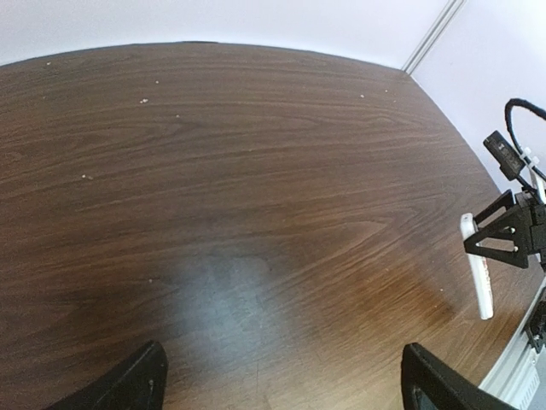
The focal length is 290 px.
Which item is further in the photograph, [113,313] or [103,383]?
[113,313]

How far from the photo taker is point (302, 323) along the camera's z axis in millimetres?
260

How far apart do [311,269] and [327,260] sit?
23 mm

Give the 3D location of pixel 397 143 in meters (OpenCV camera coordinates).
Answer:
(0.215, -0.129, 0.489)

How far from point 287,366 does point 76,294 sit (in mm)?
199

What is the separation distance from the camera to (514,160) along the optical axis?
9.01 inches

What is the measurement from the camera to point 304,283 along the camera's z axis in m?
0.283

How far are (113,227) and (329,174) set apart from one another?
271mm

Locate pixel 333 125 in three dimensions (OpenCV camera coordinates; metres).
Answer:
(0.086, -0.143, 0.446)

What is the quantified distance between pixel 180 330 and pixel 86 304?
0.087 metres

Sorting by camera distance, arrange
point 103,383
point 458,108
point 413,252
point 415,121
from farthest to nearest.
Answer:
1. point 458,108
2. point 415,121
3. point 413,252
4. point 103,383

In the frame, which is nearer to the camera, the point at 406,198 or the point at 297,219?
the point at 297,219

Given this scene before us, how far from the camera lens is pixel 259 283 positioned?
10.52 inches

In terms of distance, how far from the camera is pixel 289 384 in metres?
0.224

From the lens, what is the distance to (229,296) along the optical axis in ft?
0.823

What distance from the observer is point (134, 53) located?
1.275ft

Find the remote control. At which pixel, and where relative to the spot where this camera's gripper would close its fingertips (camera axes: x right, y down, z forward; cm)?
(480, 278), offset (23.5, 2.3, 18.4)

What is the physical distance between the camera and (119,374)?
6.6 centimetres
